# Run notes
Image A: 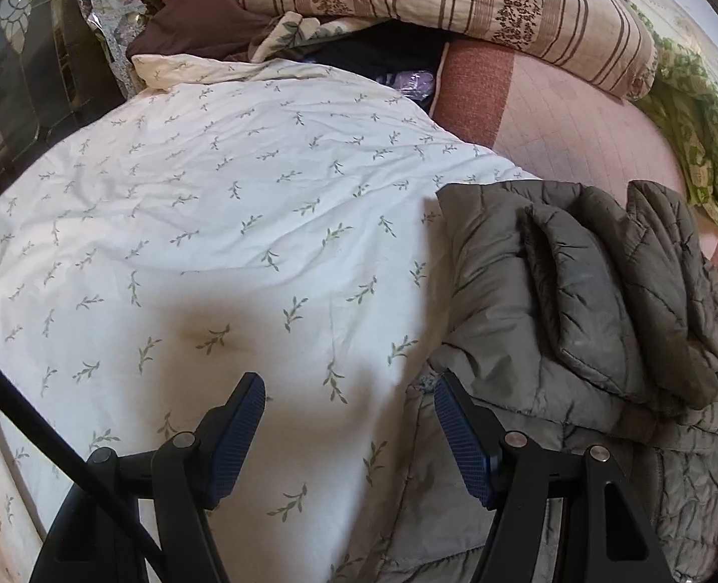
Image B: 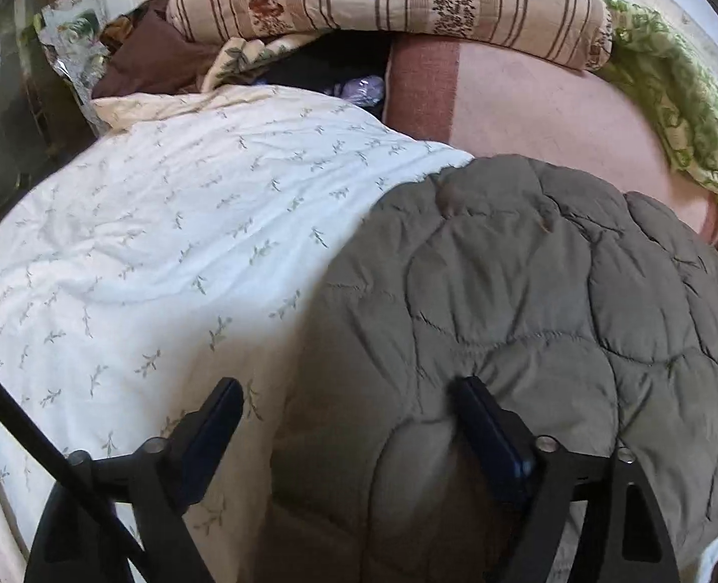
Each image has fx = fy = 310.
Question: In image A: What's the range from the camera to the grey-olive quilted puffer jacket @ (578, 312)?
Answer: 15.2 cm

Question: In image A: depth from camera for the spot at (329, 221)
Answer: 25.0 cm

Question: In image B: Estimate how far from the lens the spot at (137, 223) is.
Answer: 25.2 cm

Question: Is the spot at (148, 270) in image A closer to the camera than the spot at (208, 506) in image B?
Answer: Nope

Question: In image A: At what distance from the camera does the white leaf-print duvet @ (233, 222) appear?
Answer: 23.7 cm

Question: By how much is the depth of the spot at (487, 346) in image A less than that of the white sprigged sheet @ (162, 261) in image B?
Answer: 6.3 cm

